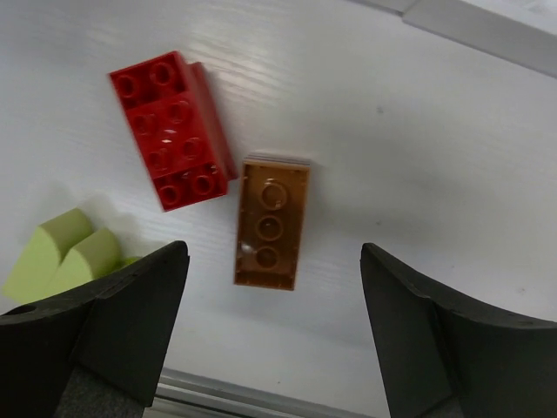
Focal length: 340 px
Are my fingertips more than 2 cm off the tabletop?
Yep.
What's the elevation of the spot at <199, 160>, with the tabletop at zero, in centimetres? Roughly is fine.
4 cm.
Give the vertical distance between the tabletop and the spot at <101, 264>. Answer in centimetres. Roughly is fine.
2 cm.
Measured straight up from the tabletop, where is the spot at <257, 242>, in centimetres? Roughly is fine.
3 cm.
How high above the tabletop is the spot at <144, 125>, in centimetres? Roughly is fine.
4 cm.
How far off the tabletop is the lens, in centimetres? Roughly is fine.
19 cm.
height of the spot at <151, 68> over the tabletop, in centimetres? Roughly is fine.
4 cm.
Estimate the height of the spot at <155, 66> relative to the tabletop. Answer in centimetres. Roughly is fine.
4 cm.
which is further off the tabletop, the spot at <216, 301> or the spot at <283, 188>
The spot at <283, 188>.
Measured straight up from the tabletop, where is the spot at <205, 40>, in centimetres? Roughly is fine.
0 cm.
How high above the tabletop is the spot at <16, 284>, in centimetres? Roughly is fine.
3 cm.
